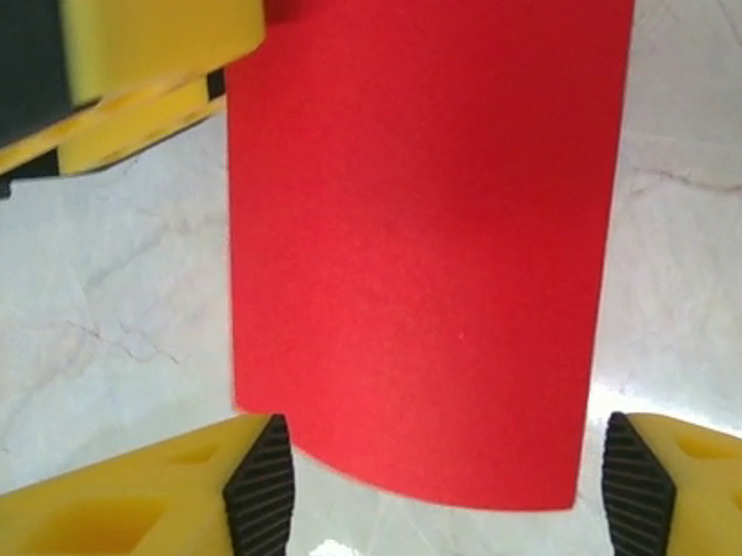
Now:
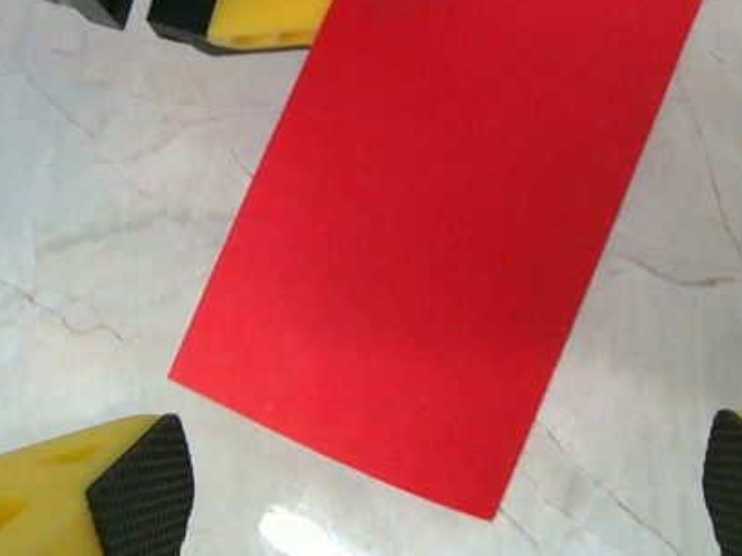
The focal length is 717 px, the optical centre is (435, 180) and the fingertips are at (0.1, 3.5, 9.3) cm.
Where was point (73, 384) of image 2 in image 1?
[156, 407]
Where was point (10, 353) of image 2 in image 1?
[101, 388]
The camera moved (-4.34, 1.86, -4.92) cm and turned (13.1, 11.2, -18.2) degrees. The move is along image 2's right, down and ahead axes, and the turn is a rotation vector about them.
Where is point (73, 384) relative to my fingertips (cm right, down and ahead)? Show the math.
Same point in image 1: (156, 407)
Lens distortion: small
Corrected for the turn = (156, 407) rotated by (-13.1, -11.2, 18.2) degrees = (-161, 492)
Parallax in x = -161 - 73 = -234 px
Pixels from centre = -161 - 435 = -596 px
Depth = (focal length * move right - pixels from centre * move ahead) / parallax = (717 * (-4.34) - (-596) * (-4.92)) / (-234) = (-3111.78 - 2932.32) / (-234) = -6044.1 / (-234) = 25.8 cm
Right of the camera = (x - centre x) * depth / focal length = (73 - 435) * 25.8 / 717 = -13.0 cm
Down from the camera = (y - centre y) * depth / focal length = (384 - 180) * 25.8 / 717 = 7.3 cm
From the fingertips = (right, down, depth) - fingertips = (-13.0, 7.3, 25.8) - (0.1, 3.5, 9.3) = (-13.1, 3.8, 16.5) cm
Would closing now pinch that exact spot? no
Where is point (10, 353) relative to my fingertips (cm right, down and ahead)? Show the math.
Same point in image 1: (101, 388)
Lens distortion: small
Corrected for the turn = (101, 388) rotated by (-13.1, -11.2, 18.2) degrees = (-221, 450)
Parallax in x = -221 - 10 = -231 px
Pixels from centre = -221 - 435 = -656 px
Depth = (focal length * move right - pixels from centre * move ahead) / parallax = (717 * (-4.34) - (-656) * (-4.92)) / (-231) = (-3111.78 - 3227.52) / (-231) = -6339.3 / (-231) = 27.4 cm
Right of the camera ≈ -16.4 cm
Down from the camera ≈ 6.7 cm
From the fingertips = (right, down, depth) - fingertips = (-16.4, 6.7, 27.4) - (0.1, 3.5, 9.3) = (-16.5, 3.2, 18.1) cm
Would closing now pinch that exact spot? no
